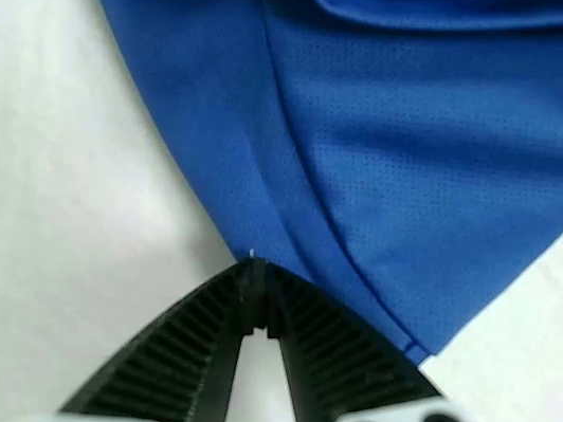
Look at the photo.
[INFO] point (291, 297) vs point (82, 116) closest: point (291, 297)
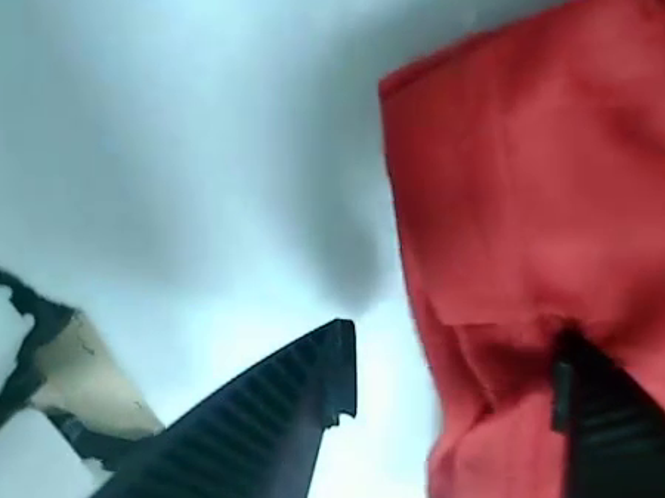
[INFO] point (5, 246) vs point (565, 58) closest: point (565, 58)
